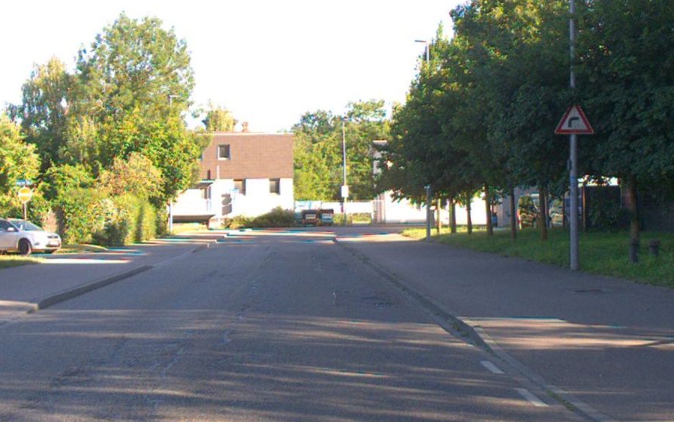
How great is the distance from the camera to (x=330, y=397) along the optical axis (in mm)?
9392

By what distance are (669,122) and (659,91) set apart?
84 centimetres

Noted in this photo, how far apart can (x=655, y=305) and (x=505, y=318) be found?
8.28ft

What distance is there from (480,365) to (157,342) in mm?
3697

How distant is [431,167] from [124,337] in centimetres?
3301

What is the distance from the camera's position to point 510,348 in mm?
13015

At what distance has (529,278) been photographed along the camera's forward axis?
22.4 meters

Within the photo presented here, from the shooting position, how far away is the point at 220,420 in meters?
8.43

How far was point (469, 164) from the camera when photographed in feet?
145

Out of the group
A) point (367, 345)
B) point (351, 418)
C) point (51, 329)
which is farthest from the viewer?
point (51, 329)

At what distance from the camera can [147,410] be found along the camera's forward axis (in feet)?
28.4

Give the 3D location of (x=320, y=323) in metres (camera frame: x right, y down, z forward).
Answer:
(-0.21, 1.35, 15.38)

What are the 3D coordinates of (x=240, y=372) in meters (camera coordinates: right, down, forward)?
(-0.85, 1.36, 10.74)

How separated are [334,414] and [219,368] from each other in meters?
2.70

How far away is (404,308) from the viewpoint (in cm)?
1808

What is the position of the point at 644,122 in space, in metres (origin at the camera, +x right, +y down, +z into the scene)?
(6.51, -1.80, 25.62)

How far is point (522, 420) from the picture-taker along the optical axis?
8443mm

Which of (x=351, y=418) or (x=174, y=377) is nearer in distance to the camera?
(x=351, y=418)

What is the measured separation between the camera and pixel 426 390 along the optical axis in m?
9.85

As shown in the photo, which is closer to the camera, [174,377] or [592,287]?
[174,377]

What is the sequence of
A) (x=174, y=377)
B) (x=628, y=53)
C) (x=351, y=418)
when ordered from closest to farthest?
1. (x=351, y=418)
2. (x=174, y=377)
3. (x=628, y=53)

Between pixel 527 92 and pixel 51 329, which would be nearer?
pixel 51 329

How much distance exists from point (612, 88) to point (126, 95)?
57019 millimetres
